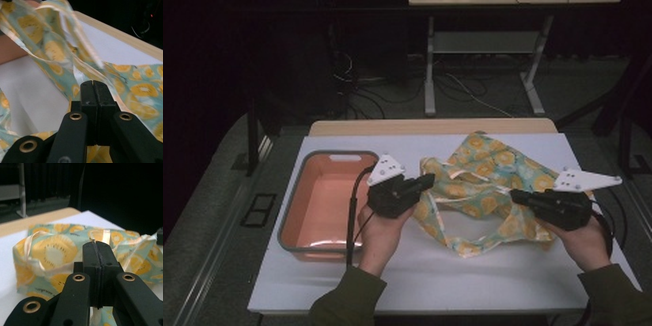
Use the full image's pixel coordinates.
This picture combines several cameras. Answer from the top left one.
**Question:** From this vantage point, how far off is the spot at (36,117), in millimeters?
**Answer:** Estimated at 252 mm.

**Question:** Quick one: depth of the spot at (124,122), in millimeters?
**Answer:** Around 68 mm.

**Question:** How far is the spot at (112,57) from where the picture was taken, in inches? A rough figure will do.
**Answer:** Depth: 16 in.

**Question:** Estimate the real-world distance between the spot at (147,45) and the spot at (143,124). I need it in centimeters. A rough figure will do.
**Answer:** About 48 cm.

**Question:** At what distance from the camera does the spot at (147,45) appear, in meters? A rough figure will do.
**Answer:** The spot at (147,45) sits about 0.49 m away.

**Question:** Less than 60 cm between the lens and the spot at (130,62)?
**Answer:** yes

